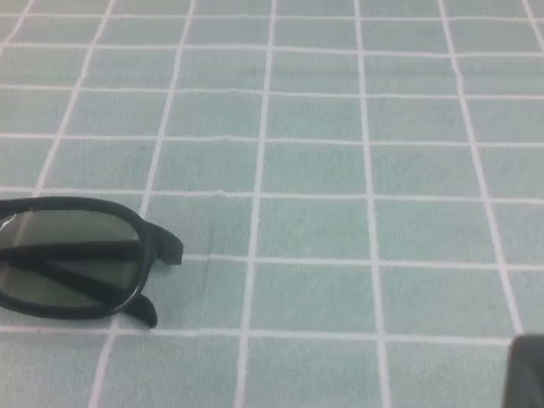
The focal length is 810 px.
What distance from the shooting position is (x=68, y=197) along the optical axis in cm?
35.4

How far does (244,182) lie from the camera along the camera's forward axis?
1.195 feet

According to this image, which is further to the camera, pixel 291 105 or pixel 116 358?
pixel 291 105

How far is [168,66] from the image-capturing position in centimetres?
44.2

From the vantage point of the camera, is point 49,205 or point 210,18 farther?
point 210,18

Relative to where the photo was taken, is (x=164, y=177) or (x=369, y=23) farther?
(x=369, y=23)

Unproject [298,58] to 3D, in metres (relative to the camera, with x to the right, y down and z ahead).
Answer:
(0.014, -0.078, 0.447)

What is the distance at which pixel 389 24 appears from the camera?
474 mm

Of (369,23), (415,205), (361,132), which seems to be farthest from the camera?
(369,23)

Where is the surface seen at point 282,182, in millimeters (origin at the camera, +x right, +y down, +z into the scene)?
(4, -10, 364)

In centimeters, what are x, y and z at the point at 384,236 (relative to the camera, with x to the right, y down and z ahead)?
(4.6, 1.3, 33.5)

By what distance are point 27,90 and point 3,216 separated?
0.336 feet

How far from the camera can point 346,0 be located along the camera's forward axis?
49.7 cm

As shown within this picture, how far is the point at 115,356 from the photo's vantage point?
11.33 inches

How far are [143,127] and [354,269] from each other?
0.138 metres

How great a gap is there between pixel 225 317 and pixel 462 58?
21.9cm

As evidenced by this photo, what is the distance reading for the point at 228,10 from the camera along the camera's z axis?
1.607 ft

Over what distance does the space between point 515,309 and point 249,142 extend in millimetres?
148

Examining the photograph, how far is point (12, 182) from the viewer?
1.201 ft

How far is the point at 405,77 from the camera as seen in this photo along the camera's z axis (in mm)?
429

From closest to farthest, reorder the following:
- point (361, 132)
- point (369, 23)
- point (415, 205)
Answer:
point (415, 205) < point (361, 132) < point (369, 23)

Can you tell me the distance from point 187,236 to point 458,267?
110mm

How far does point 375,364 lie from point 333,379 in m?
0.016
